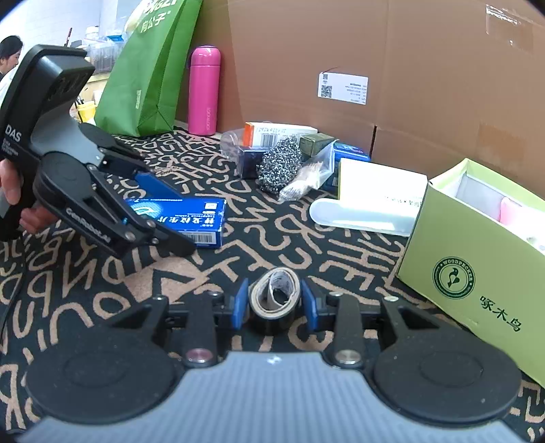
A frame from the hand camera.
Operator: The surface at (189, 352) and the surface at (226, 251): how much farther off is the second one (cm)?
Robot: Close to 14.3 centimetres.
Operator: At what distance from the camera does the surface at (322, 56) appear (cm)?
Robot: It's roughly 29.4 centimetres from the lens.
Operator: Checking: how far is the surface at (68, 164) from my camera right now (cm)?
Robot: Somewhere near 12.6 centimetres.
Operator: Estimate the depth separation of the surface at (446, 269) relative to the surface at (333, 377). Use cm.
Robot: Roughly 9.5 centimetres farther from the camera.
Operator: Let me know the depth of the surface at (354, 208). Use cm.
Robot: Around 24.2 centimetres.
